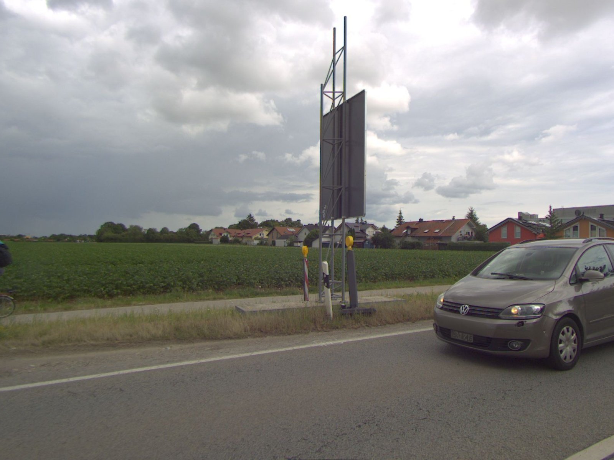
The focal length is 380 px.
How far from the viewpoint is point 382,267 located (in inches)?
651

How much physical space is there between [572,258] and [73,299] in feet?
39.5

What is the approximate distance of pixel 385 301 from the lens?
7.86 meters

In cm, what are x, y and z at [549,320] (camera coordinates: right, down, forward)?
(298, 106, 446)

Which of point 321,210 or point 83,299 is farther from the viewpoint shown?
point 83,299

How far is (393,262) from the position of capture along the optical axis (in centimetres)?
1796

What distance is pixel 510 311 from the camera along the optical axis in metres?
4.77

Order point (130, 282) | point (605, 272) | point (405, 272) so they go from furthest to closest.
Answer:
point (405, 272), point (130, 282), point (605, 272)

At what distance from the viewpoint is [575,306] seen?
450cm

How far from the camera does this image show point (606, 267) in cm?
486

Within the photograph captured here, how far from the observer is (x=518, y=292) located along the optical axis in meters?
4.67

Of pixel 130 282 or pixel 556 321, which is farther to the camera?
pixel 130 282

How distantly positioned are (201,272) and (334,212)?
6.54 m

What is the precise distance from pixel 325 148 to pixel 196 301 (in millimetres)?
5419

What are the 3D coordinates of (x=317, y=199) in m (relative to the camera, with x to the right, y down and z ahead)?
(0.27, -0.71, 9.28)

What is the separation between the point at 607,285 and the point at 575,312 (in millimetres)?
889

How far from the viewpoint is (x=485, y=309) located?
5.00 m

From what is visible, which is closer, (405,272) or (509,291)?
(509,291)

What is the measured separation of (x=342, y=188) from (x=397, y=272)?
9.57 metres

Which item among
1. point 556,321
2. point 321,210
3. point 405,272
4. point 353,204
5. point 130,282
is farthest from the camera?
point 405,272

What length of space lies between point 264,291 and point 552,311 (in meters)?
9.58

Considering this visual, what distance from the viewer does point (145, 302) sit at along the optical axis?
10.5 m

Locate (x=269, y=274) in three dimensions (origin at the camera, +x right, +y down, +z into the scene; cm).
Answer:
(-146, 167, 1497)
